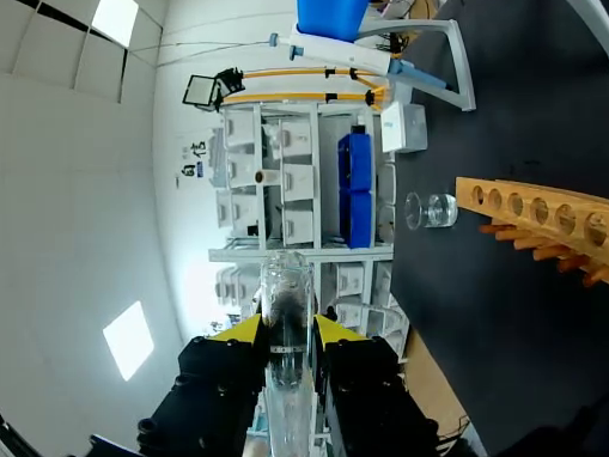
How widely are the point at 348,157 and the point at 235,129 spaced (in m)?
0.940

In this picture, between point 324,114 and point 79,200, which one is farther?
point 324,114

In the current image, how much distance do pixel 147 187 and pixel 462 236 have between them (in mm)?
2687

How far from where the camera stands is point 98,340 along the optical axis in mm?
1368

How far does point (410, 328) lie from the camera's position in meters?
2.151

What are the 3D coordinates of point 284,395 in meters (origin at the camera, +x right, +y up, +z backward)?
(-0.010, -0.094, -0.119)

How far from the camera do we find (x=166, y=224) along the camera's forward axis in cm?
243.6

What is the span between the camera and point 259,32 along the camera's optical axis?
1.999m

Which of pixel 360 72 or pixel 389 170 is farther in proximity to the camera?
pixel 389 170

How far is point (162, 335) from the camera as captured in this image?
2343 millimetres

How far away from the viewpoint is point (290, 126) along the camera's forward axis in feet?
5.646

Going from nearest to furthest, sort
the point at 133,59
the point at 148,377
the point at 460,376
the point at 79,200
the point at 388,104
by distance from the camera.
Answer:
the point at 460,376 < the point at 388,104 < the point at 79,200 < the point at 133,59 < the point at 148,377

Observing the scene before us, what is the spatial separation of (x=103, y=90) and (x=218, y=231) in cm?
179.5

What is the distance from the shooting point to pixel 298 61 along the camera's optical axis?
2.071m

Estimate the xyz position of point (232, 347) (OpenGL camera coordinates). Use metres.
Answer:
(-0.031, -0.052, -0.098)

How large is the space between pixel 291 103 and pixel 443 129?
1.512 metres

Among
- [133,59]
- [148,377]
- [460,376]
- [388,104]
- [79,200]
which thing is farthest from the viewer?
[148,377]

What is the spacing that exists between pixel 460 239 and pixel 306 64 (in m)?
2.349

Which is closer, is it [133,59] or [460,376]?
[460,376]

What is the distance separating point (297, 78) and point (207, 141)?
106.9 cm

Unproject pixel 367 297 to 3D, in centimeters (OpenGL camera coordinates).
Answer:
(54.6, -58.6, -206.0)

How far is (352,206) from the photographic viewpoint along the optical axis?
5.941 feet

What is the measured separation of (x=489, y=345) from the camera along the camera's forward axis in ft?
0.879
